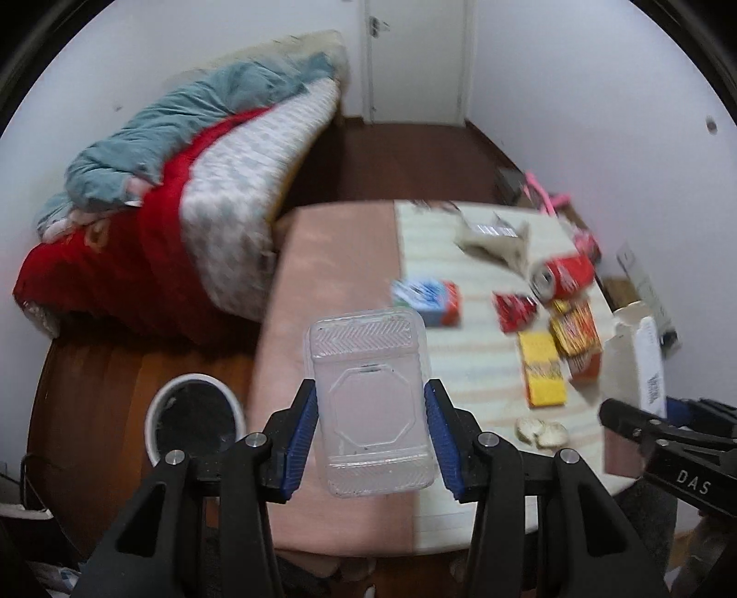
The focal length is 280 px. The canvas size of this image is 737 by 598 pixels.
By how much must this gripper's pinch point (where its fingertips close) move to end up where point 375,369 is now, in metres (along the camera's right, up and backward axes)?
(0.002, 0.008, -0.001)

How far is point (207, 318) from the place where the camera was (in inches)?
27.78

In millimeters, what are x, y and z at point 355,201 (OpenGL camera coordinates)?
(-73, 545, -1314)

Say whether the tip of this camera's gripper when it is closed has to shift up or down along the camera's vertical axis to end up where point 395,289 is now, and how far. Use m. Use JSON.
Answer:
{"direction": "up", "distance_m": 0.065}

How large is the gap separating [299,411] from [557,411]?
34.0cm

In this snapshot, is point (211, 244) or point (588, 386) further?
point (211, 244)

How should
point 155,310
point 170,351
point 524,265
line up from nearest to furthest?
point 524,265
point 155,310
point 170,351

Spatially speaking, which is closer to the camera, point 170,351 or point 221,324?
point 221,324

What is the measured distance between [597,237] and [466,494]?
1295mm

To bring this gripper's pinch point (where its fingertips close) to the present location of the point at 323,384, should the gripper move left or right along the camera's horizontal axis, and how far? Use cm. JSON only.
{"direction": "left", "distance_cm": 2.2}

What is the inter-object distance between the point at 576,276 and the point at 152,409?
2.753 feet

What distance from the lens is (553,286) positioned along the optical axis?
347mm

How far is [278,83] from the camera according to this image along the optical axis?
113.6cm

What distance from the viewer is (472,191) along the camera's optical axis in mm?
1390

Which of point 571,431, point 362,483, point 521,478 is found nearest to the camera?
point 521,478

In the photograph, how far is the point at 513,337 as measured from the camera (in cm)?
35.5

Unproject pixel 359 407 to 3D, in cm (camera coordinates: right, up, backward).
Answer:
(-0.5, -4.5, -12.8)

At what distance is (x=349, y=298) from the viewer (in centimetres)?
39.9

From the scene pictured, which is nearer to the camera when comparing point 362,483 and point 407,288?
point 362,483

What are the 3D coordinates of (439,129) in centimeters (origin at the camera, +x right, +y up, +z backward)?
(60.1, 159.4, -204.3)

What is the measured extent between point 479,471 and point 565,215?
1.374 m

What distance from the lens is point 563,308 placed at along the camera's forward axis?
34.4cm

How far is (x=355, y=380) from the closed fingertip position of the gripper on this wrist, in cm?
0.7

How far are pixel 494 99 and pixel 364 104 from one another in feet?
3.662

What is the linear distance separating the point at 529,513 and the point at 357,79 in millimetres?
2717

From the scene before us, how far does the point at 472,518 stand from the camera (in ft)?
0.746

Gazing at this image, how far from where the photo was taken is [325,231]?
0.491 meters
